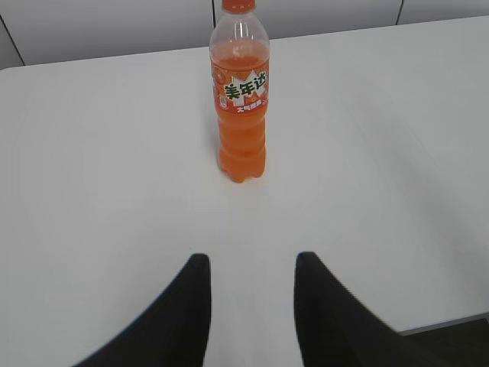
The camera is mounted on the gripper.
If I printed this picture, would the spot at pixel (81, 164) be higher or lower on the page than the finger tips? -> higher
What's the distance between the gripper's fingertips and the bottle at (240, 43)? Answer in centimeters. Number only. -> 27.6
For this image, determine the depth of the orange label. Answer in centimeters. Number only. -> 37.5
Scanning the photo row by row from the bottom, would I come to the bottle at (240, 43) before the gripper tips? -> no
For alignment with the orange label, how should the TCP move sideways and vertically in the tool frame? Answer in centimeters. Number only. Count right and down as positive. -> [-0.9, -1.7]
